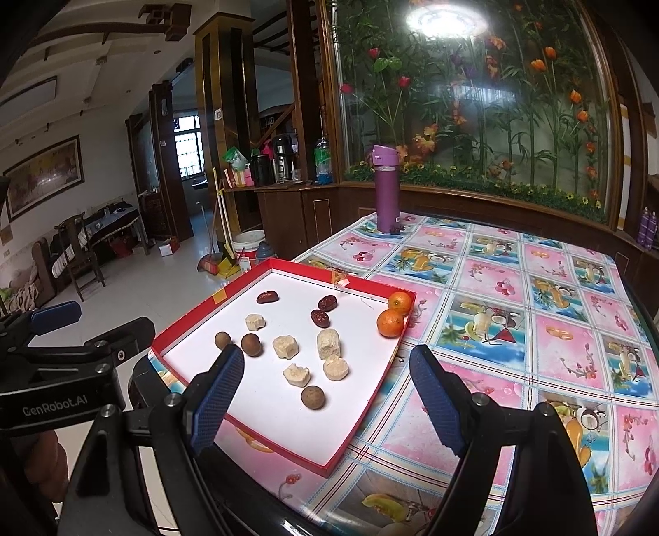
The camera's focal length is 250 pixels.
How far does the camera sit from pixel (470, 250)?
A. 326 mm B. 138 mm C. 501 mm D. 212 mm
C
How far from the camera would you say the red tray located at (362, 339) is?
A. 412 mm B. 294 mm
B
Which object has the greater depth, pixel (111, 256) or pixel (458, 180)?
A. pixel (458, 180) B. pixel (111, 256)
B
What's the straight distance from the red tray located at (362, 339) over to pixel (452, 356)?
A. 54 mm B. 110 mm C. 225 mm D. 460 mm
B
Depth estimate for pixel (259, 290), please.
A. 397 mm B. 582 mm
A
